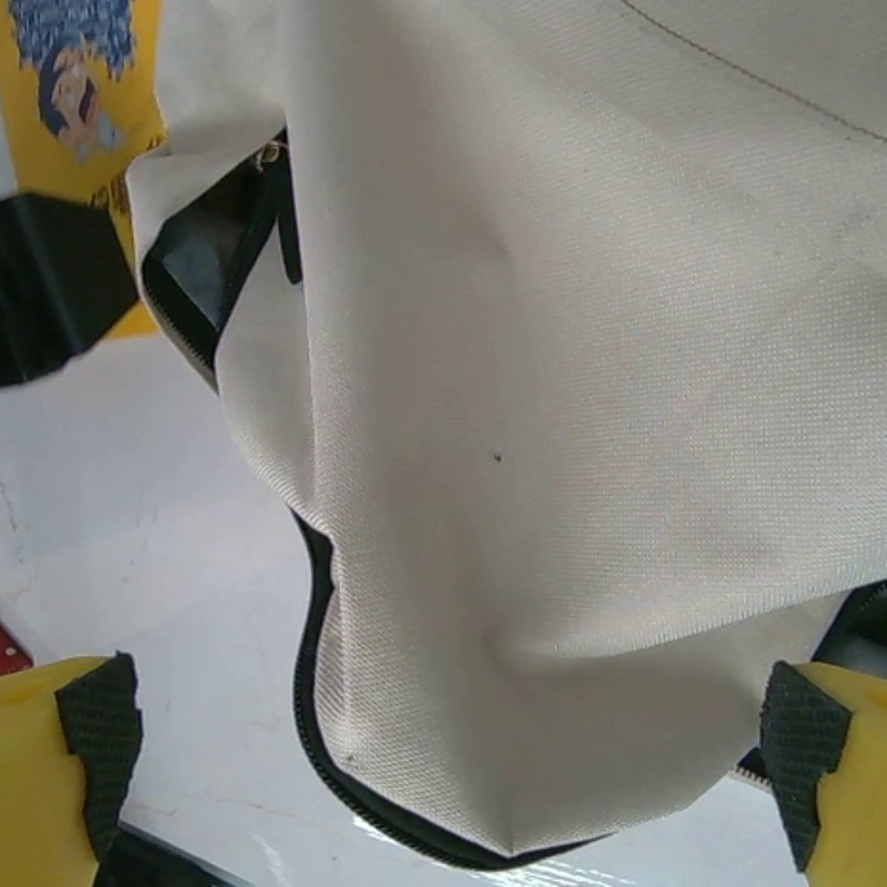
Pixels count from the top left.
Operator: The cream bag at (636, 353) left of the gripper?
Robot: no
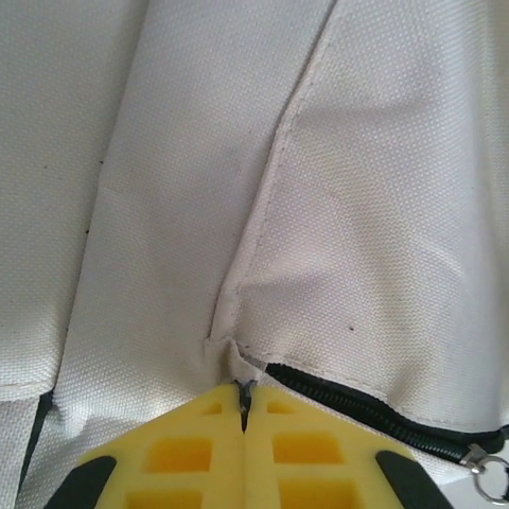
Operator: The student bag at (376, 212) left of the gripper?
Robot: no
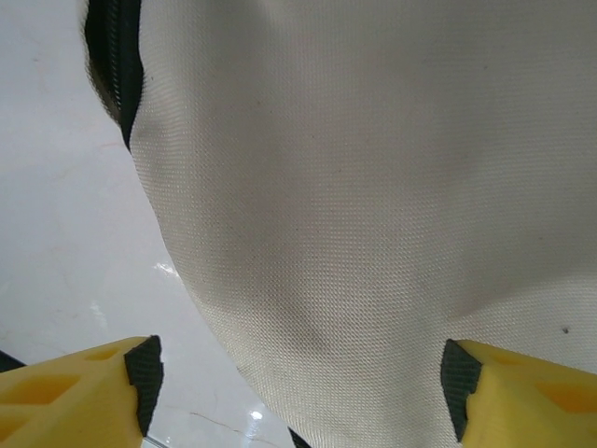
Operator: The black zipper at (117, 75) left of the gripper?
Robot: yes
